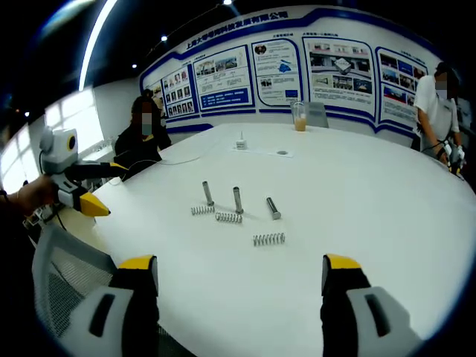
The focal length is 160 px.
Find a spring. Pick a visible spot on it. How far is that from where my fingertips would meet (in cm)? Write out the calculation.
Where the fingertips would meet: pixel (245, 255), depth ≈ 12.5 cm
Spring: pixel (268, 238), depth ≈ 24.4 cm
Ahead = object depth - fingertip depth = 24.4 - 12.5 = 11.9 cm
Right of the fingertips ≈ 4.1 cm
Down from the fingertips ≈ 2.8 cm
Total distance = sqrt(ahead^2 + right^2 + down^2) = sqrt(11.9^2 + 4.1^2 + 2.8^2) = 12.9 cm
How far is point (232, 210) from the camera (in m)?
0.32
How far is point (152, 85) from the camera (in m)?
3.05
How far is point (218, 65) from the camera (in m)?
2.06
